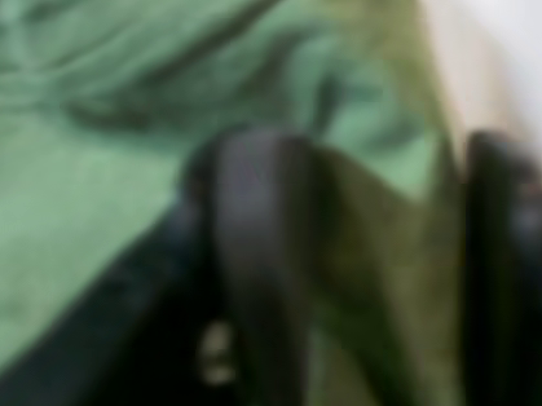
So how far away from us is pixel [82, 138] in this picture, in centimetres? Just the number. 13.4
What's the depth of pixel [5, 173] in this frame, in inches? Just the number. 5.5
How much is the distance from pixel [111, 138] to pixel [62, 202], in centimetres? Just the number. 1.4
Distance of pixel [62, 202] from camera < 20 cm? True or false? True.
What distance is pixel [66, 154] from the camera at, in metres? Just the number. 0.135
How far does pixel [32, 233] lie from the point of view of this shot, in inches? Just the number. 5.3
